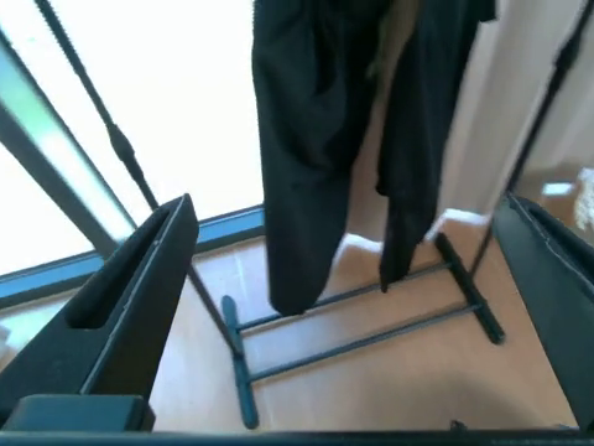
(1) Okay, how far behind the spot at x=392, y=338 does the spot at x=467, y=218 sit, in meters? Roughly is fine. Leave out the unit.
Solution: 0.2
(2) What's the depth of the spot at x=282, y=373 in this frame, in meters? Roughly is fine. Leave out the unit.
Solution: 1.2
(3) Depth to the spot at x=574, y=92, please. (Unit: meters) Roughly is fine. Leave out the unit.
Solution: 1.0
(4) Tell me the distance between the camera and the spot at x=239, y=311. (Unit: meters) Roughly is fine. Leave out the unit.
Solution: 1.4
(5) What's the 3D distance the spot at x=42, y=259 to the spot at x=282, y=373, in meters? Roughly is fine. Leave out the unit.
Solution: 1.1
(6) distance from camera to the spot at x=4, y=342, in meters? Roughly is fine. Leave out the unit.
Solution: 1.4
